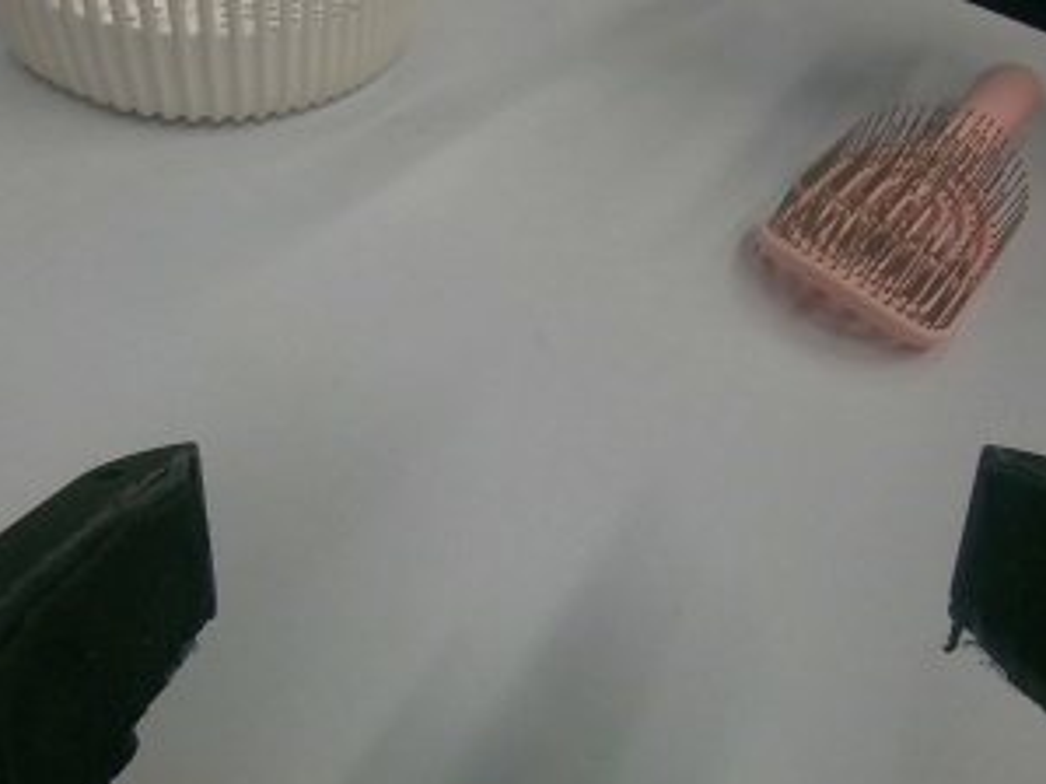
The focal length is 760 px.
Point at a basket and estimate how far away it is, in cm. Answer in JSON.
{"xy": [176, 61], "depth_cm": 22.8}
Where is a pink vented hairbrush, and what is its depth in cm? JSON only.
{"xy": [897, 218], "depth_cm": 27.5}
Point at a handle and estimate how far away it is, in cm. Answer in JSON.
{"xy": [1002, 96], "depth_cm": 34.3}
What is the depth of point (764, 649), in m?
0.172
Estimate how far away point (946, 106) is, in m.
0.377
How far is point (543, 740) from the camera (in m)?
0.150
